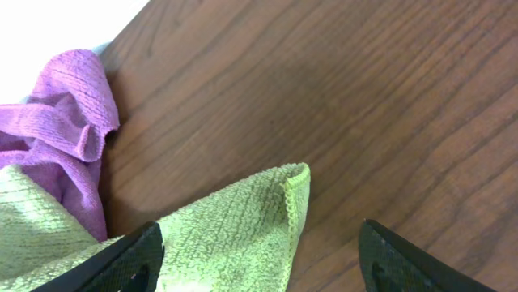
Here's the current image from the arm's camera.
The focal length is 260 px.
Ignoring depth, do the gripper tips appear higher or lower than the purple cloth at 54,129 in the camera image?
lower
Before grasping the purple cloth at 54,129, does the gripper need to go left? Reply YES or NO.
YES
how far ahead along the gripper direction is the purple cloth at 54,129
approximately 10.3 cm
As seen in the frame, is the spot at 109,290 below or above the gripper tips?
below
